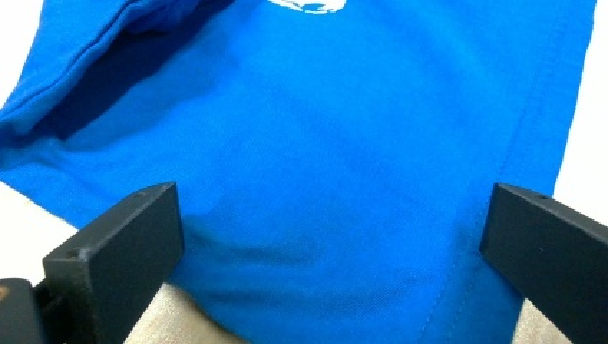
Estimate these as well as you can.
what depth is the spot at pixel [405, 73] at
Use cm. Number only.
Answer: 11.6
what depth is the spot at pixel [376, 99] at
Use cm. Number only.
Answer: 11.0
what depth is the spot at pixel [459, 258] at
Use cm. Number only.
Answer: 8.6
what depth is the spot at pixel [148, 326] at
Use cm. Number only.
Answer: 7.8
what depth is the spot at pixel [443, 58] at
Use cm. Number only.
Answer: 11.7
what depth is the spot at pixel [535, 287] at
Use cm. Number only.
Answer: 7.0
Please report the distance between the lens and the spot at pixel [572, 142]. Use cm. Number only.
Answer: 10.6
